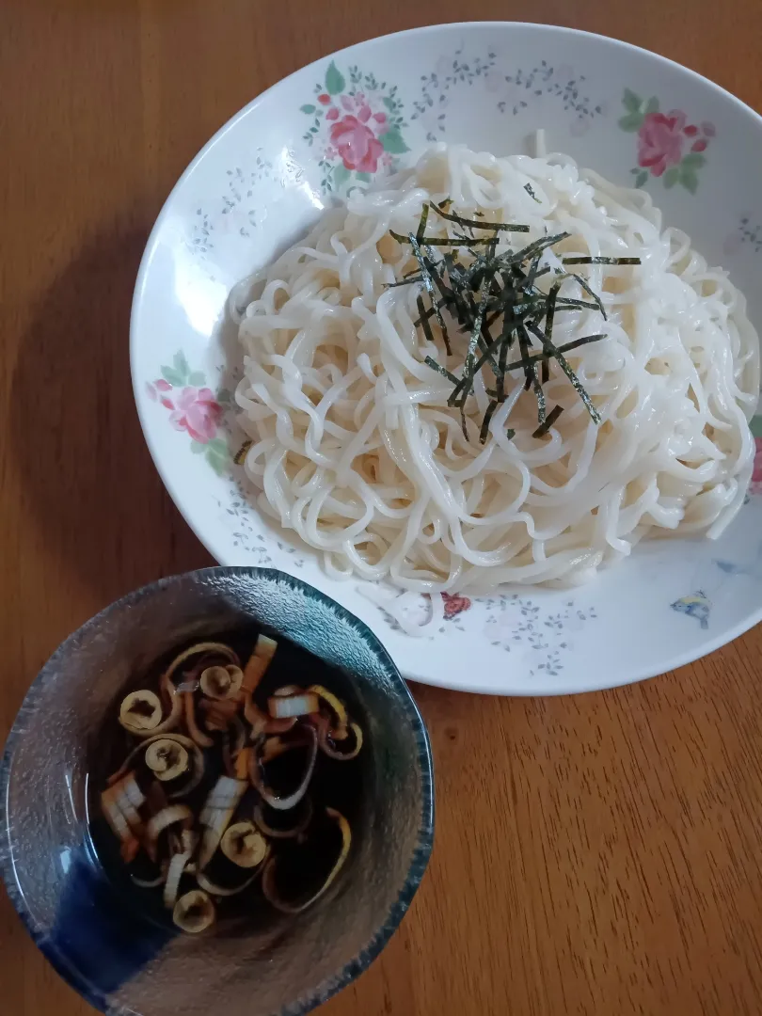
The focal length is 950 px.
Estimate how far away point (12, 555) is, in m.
0.306
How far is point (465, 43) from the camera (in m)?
0.336
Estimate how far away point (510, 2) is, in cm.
38.3
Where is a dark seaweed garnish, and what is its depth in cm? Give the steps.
Position in the image: (498, 308)
Opposite edges: (431, 204), (595, 421)
Size in the image = sqrt((595 - 431)^2 + (421 - 204)^2) = 272 px
Physical size: about 8.5 cm
Depth = focal length * physical size / size in the image = 950 * 8.5 / 272 = 29.7 cm
